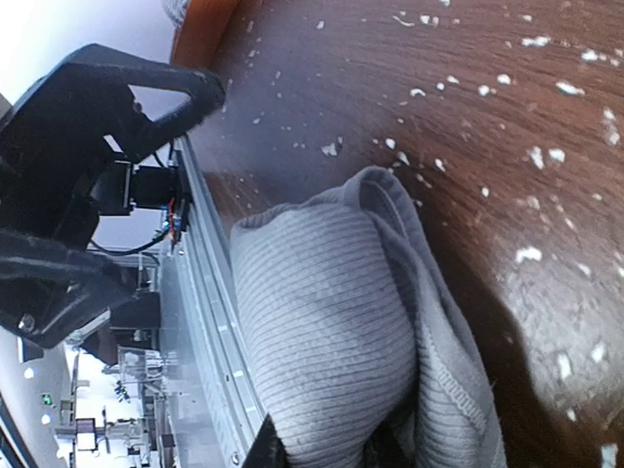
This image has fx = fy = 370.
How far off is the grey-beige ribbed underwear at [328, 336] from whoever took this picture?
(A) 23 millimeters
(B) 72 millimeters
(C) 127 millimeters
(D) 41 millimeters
(B) 72 millimeters
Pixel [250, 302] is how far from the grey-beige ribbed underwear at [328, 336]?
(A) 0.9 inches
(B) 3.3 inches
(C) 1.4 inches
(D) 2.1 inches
(A) 0.9 inches
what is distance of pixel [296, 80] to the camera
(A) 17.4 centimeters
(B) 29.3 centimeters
(A) 17.4 centimeters
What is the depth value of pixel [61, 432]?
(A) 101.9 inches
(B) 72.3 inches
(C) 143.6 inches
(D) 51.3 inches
(A) 101.9 inches
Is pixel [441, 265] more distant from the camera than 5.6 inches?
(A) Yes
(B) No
(B) No
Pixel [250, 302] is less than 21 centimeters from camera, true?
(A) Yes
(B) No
(A) Yes
